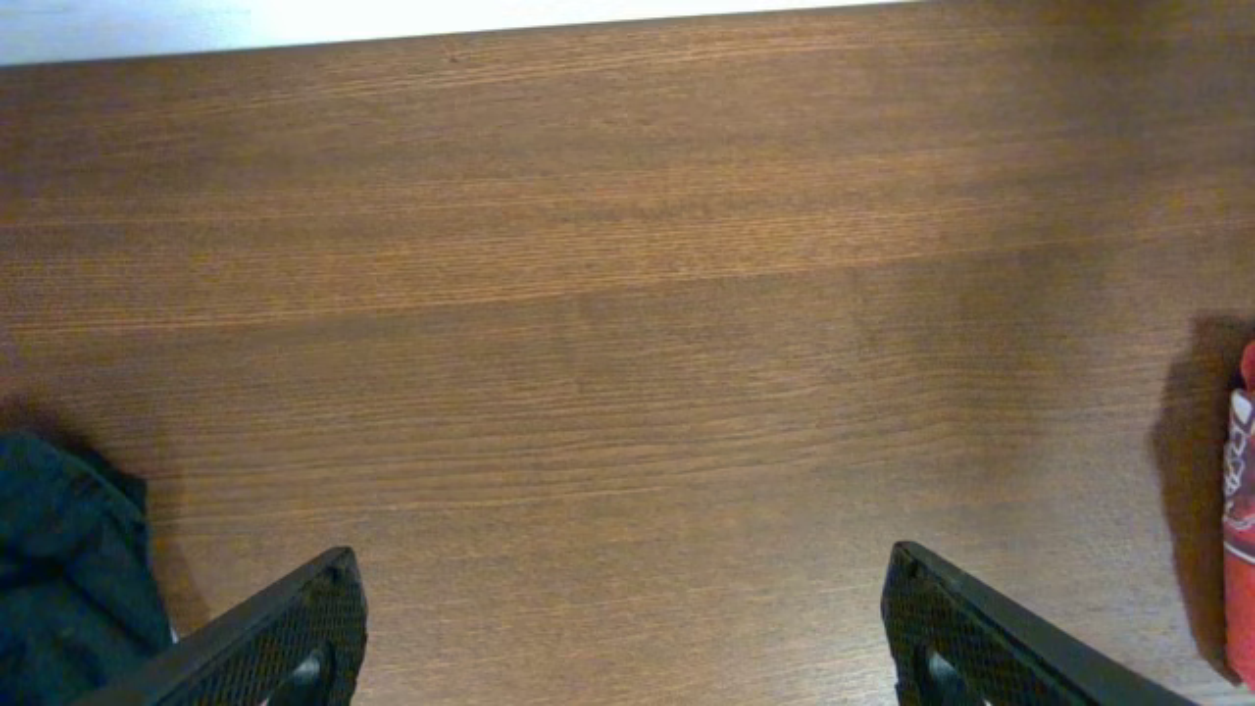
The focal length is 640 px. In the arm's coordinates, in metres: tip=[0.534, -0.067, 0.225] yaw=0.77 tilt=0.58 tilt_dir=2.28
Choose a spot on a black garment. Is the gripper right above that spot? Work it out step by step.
Black garment: pixel (85, 624)
Spot straight below the gripper: (607, 477)
Gap right in the image ≈ -0.234 m
Gap up in the image ≈ -0.065 m
Image right, in the arm's axes = (cos(yaw), sin(yaw)) = (cos(0.77), sin(0.77)) = (0.718, 0.696)
Image up, in the arm's axes = (-sin(yaw), cos(yaw)) = (-0.696, 0.718)
Move = gap right * image right + gap up * image up = -0.234 * (0.718, 0.696) + (-0.065) * (-0.696, 0.718) = (-0.123, -0.210) m
Goal = tip + move = (0.534, -0.067) + (-0.123, -0.210) = (0.411, -0.277) m
Length of the move = sqrt((-0.123)^2 + (-0.210)^2) = 0.243 m
Lined up (within 0.02 m)? 0.243 >= 0.02, so no
